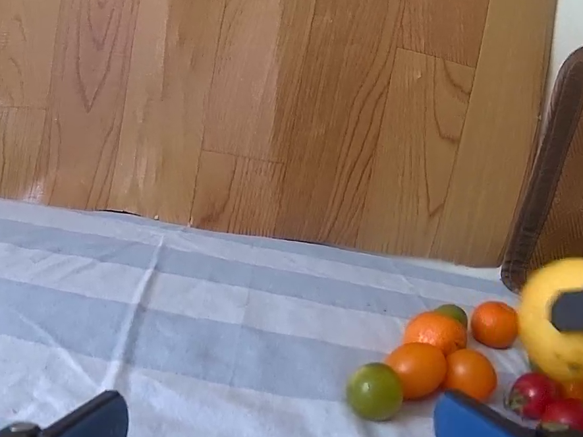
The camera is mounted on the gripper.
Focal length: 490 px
Q: Is the green fruit at (375, 390) wider than what fits between fingers that open to 4 cm?
A: no
Q: Which way along the image's horizontal axis does the wood-pattern board at (210, 26) need to go to meet the green fruit at (375, 390)? Reply with left or right.
A: right
Q: Up or down in the image: which way must the wood-pattern board at (210, 26) move to reach the green fruit at (375, 390)?
A: down
Q: i need to know: does the wood-pattern board at (210, 26) go farther from the camera or closer to the camera when it's moved to the green fruit at (375, 390)?
A: closer
